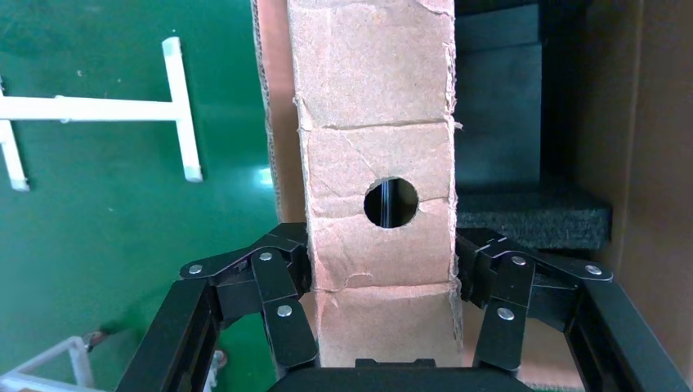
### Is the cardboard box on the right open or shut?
Open

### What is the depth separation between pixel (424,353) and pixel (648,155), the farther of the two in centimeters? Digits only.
16.6

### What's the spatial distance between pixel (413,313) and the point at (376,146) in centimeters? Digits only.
6.1

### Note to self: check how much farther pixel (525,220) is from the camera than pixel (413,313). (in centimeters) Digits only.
24.6

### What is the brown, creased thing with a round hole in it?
It is a piece of cardboard, which looks like a flap of a box.

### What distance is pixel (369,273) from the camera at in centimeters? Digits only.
12.6

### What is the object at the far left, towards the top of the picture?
A white frame of joined bars

